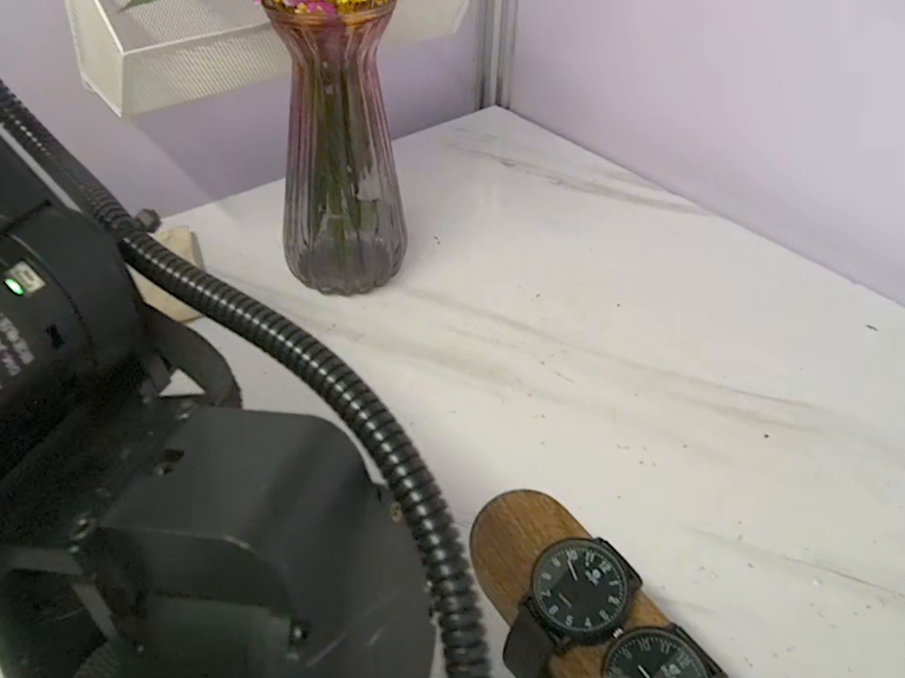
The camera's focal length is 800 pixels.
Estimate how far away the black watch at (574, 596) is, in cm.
31.6
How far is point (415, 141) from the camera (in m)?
0.87
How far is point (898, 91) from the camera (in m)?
0.60
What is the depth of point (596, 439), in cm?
51.5
